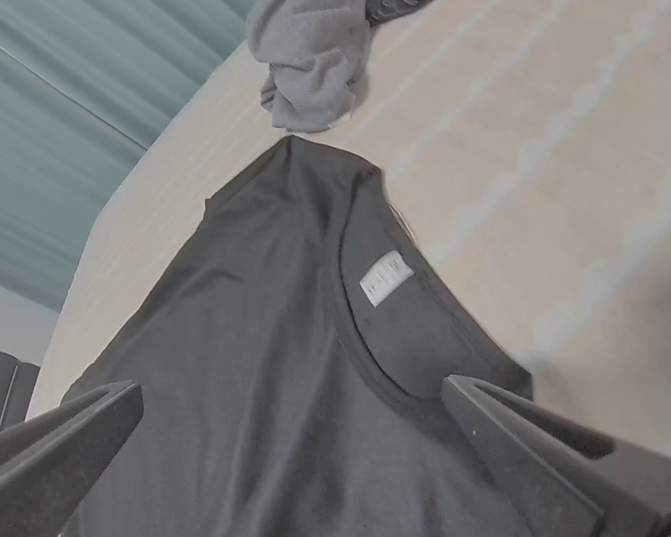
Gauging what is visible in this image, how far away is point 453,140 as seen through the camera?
21.6 cm

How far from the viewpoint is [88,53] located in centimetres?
99.8

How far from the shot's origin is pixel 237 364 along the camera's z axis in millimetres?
247

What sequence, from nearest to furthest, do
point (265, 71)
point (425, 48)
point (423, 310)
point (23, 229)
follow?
point (423, 310), point (425, 48), point (265, 71), point (23, 229)

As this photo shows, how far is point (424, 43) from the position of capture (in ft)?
0.94

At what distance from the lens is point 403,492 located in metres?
0.14

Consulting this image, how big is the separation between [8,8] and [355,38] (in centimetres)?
164.5

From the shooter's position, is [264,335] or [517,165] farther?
[264,335]

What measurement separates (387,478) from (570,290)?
121 mm

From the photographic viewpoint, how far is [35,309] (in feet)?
6.08

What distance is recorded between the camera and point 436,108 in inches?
9.42

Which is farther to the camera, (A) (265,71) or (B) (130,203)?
(B) (130,203)

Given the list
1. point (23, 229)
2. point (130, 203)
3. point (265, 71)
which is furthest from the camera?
point (23, 229)

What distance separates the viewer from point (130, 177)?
109.2 centimetres

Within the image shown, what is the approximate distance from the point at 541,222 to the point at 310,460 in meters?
0.17

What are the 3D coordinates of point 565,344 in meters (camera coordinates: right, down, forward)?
(0.101, 0.035, 0.133)

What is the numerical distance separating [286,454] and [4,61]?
187.8 cm

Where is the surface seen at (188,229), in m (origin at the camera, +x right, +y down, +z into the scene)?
(-0.207, -0.052, 0.437)

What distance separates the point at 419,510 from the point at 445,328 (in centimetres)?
8.8

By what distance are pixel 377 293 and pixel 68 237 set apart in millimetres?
2174

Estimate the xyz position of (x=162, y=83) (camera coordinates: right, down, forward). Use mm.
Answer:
(-770, -831, 1223)

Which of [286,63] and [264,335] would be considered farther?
[286,63]

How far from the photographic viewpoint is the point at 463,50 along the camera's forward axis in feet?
0.81
